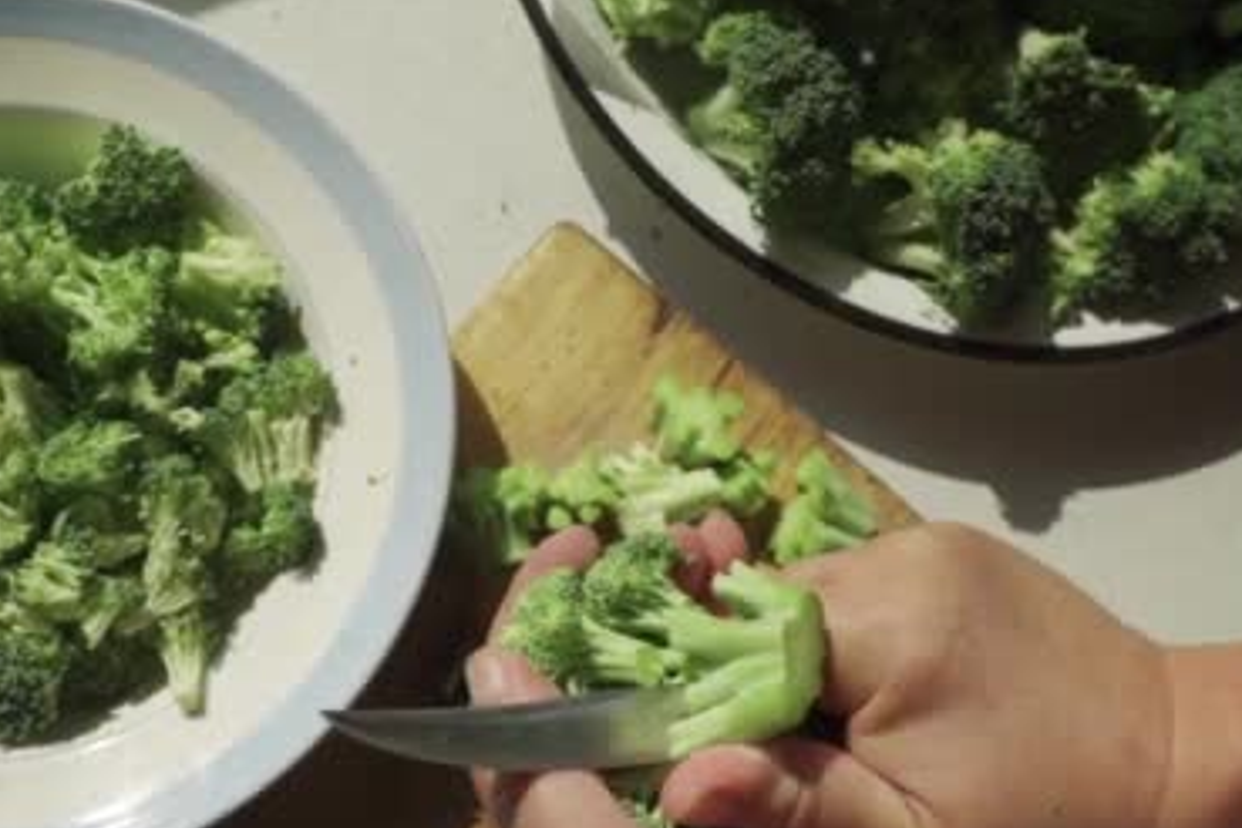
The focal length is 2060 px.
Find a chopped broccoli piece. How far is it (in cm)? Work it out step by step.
Position in the image: (960, 217)
Endpoints: (883, 143), (1024, 284)
Apparent size = √((1024 - 883)² + (284 - 143)²) = 199 px
Real size ≈ 5.3 cm
Distance = focal length × real size / apparent size = 2060 × 5.3 / 199 = 54.9 cm
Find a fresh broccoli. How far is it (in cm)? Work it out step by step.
Position in the image: (678, 641)
Endpoints: (520, 604), (819, 674)
Apparent size = √((819 - 520)² + (674 - 604)²) = 307 px
Real size ≈ 7.4 cm
Distance = focal length × real size / apparent size = 2060 × 7.4 / 307 = 49.7 cm
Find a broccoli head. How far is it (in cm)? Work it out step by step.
Position in the image: (779, 116)
Endpoints: (742, 11), (819, 230)
Apparent size = √((819 - 742)² + (230 - 11)²) = 232 px
Real size ≈ 6.1 cm
Distance = focal length × real size / apparent size = 2060 × 6.1 / 232 = 54.2 cm
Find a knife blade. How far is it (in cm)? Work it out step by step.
Position in the image: (526, 732)
Endpoints: (341, 732), (681, 715)
Apparent size = √((681 - 341)² + (732 - 715)²) = 340 px
Real size ≈ 7.7 cm
Distance = focal length × real size / apparent size = 2060 × 7.7 / 340 = 46.7 cm
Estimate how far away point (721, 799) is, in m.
0.467
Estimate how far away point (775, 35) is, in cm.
54.2
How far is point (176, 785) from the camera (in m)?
0.491
